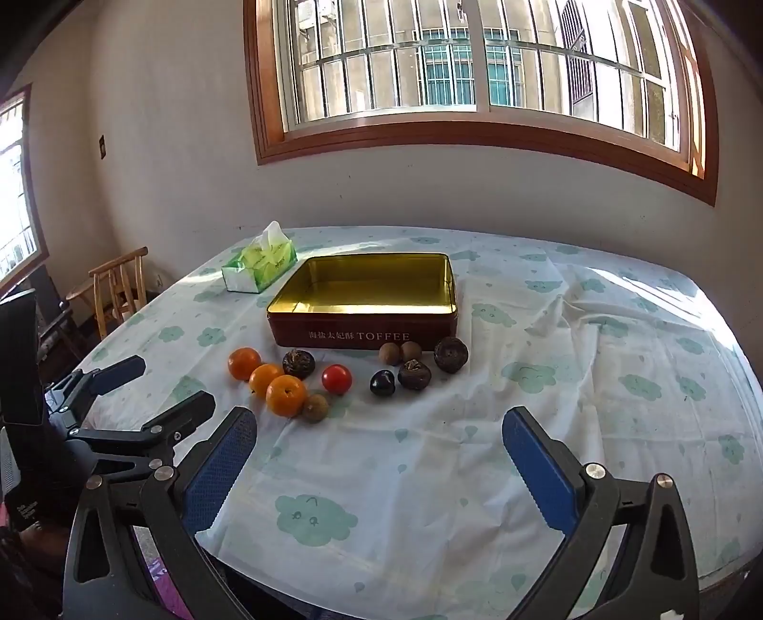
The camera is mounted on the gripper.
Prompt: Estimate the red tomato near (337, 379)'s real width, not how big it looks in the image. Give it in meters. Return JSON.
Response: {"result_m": 0.031}

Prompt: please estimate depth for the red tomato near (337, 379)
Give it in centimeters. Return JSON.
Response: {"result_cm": 28.9}

